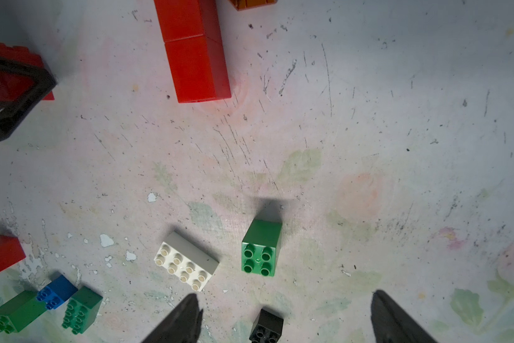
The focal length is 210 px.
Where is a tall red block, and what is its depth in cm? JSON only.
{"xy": [186, 7], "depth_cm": 14.6}
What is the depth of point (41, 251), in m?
0.296
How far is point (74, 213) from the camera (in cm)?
26.5
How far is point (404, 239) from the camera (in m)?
0.209
